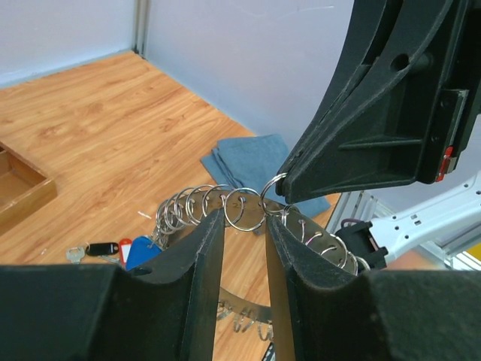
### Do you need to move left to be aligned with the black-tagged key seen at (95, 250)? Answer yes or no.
yes

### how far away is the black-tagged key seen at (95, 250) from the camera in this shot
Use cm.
about 44.9 cm

